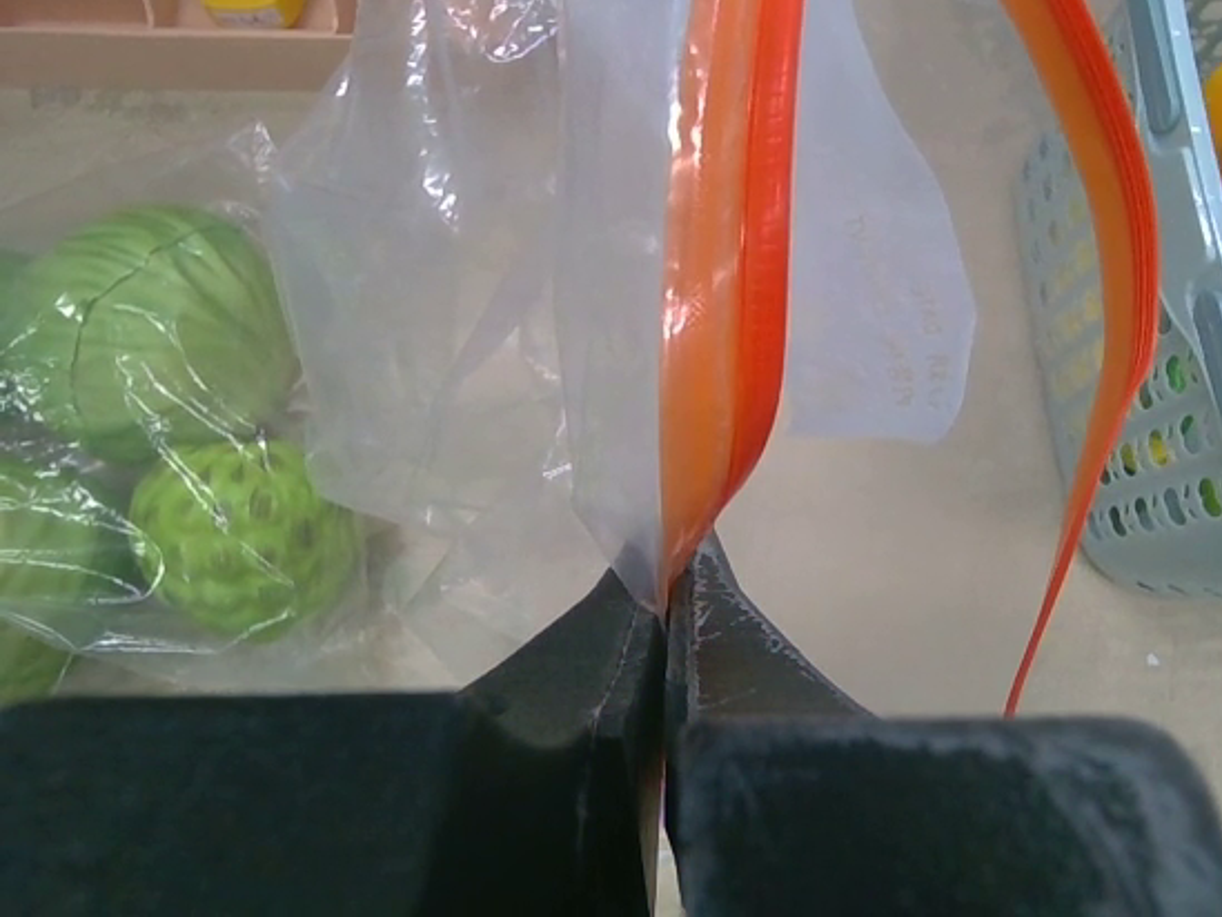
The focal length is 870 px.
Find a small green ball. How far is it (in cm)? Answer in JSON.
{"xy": [239, 544], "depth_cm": 29.4}
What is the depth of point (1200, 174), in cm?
26.2
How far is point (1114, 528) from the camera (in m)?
0.345
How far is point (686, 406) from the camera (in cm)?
7.1
